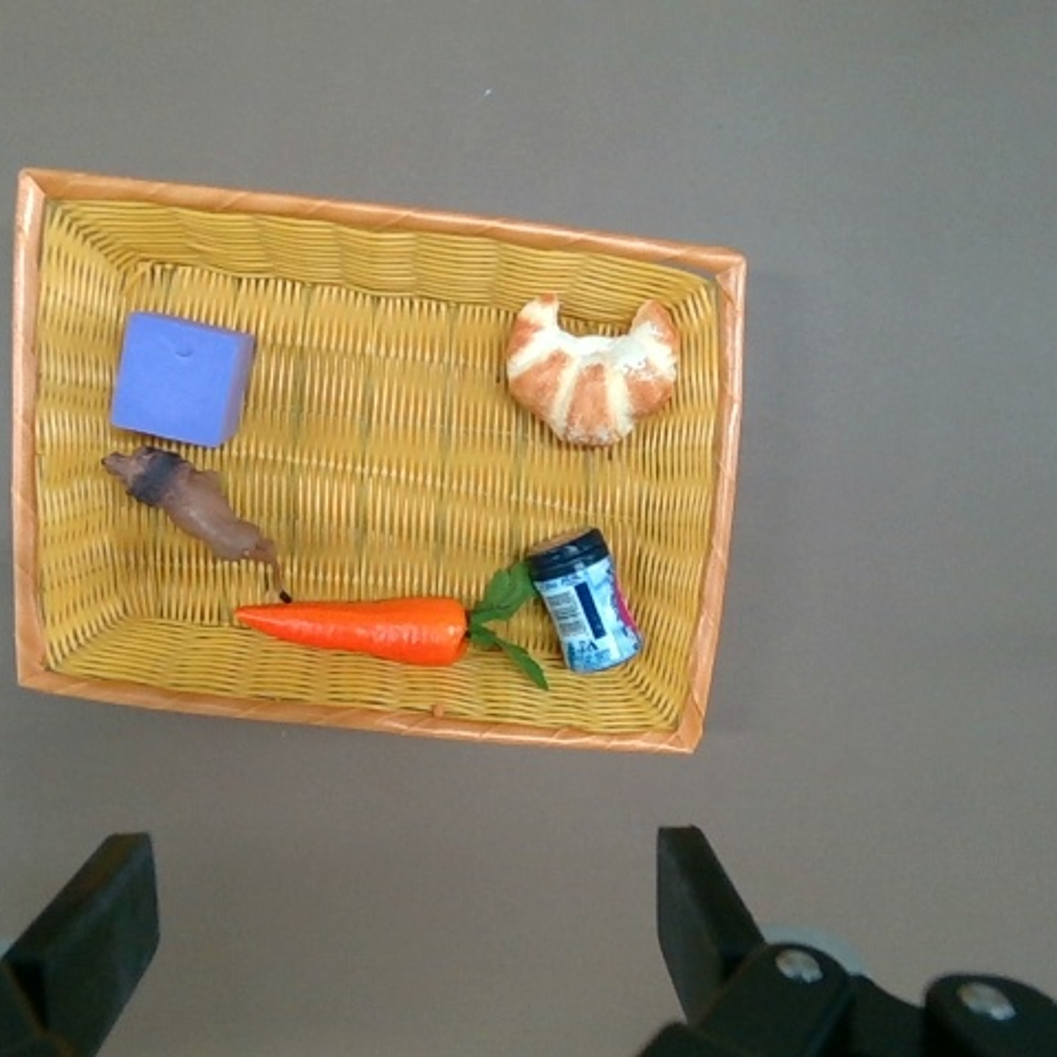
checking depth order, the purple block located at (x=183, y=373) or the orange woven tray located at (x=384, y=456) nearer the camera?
The purple block is closer to the camera.
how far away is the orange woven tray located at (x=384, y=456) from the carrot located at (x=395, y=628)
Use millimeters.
My estimate is 107 mm.
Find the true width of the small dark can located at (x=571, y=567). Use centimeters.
I'd estimate 4.3 cm.
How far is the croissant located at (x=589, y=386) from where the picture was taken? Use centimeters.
Its depth is about 47.7 cm.
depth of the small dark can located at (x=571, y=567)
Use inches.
The camera is 19.4 in from the small dark can located at (x=571, y=567).
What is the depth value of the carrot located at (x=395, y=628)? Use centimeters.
Maybe 50.9 cm.
